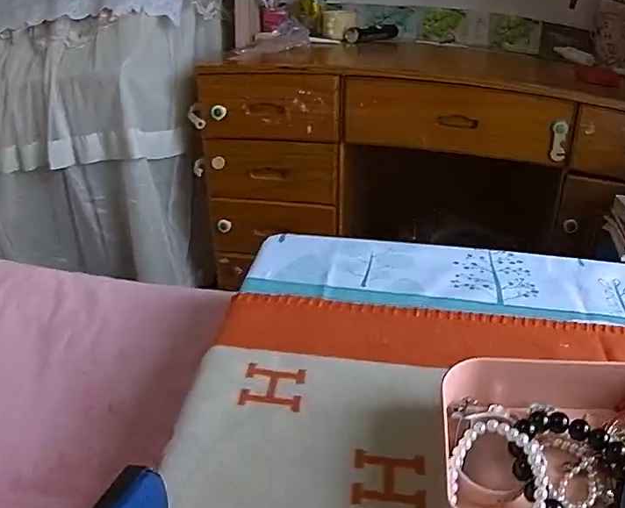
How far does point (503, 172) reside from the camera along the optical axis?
4.594 ft

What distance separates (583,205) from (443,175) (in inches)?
17.79

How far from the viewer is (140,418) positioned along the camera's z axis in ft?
1.744

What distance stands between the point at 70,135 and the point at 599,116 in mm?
1206

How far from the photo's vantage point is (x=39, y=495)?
445 mm

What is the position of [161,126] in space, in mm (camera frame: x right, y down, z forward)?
(-371, -314, 1264)

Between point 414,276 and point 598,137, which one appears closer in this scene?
point 414,276

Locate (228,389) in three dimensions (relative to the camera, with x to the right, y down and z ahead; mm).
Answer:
(-64, 99, 390)

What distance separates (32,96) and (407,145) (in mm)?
934

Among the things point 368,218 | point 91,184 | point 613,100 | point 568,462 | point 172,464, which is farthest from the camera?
point 368,218

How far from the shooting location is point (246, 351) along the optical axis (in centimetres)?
42.6

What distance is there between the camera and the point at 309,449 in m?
0.338

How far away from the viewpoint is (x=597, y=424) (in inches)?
13.12

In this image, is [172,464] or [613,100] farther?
[613,100]

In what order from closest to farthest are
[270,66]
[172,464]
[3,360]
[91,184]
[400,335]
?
[172,464] → [400,335] → [3,360] → [270,66] → [91,184]

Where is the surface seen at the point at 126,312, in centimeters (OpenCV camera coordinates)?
(-24.8, 7.2, 68.6)

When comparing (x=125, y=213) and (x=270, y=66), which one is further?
(x=125, y=213)

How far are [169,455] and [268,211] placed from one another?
100.9 centimetres

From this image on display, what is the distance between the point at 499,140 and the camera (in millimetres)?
1088

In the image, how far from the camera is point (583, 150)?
104.1 cm

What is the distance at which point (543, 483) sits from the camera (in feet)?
0.862

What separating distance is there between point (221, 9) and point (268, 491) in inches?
52.65

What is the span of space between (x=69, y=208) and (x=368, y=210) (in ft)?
2.634
